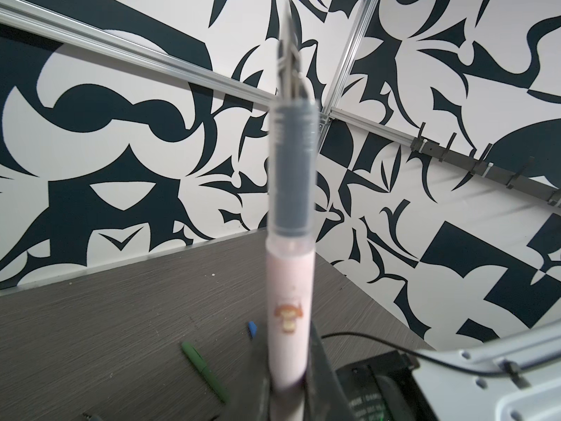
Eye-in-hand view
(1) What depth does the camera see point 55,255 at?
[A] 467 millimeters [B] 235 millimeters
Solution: A
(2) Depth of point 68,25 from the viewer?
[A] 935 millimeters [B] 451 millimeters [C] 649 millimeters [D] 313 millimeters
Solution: D
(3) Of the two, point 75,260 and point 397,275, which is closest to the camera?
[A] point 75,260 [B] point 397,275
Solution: A
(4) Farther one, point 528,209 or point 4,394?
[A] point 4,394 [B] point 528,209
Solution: B
